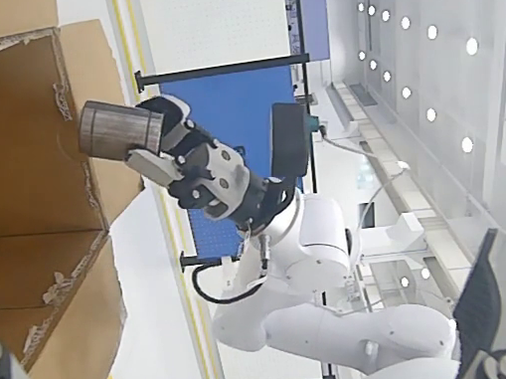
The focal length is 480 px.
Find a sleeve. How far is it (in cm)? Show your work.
Position in the image: (114, 129)
Endpoints: (79, 126), (160, 140)
Span in pixels = √((160 - 79)² + (140 - 126)²) = 82 px
Real span ≈ 7.6 cm
Distance = focal length · real span / span in pixels = 480 · 7.6 / 82 = 44.5 cm
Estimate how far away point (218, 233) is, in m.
3.670
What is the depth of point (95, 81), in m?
0.539
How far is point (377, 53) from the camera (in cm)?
897.3
